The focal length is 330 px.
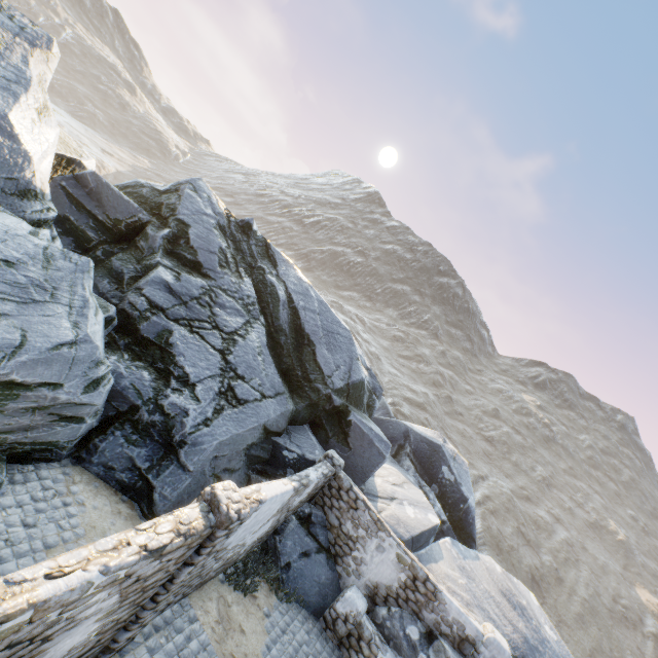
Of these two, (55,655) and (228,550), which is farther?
(228,550)

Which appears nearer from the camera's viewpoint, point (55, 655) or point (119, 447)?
point (55, 655)

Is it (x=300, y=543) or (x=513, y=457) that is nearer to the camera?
(x=300, y=543)

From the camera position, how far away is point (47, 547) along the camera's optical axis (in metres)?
6.05

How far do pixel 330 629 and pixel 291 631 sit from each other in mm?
1433

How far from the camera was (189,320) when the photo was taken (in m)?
10.2

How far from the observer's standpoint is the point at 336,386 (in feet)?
44.5

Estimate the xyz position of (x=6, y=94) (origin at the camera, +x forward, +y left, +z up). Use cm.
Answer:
(845, 827, 603)

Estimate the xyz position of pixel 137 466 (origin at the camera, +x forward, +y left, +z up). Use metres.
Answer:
(8.12, 4.74, -3.39)

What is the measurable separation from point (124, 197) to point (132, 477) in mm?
9905

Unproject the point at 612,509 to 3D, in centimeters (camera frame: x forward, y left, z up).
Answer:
(5947, -5120, -3261)

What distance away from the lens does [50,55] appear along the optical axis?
11.4m

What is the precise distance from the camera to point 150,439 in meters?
8.41

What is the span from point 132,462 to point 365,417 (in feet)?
32.1

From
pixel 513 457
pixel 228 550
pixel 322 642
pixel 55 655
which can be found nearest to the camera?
pixel 55 655

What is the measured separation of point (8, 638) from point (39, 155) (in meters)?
10.9

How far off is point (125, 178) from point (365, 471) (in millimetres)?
78001

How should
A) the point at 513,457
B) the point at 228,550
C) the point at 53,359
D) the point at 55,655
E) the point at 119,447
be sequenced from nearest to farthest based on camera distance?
the point at 55,655 < the point at 53,359 < the point at 228,550 < the point at 119,447 < the point at 513,457

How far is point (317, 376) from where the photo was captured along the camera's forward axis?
13.3 meters

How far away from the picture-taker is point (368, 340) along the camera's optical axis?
5303 centimetres

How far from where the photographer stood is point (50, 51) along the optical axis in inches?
447

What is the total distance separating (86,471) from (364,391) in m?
11.1

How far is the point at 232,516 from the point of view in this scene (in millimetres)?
5270
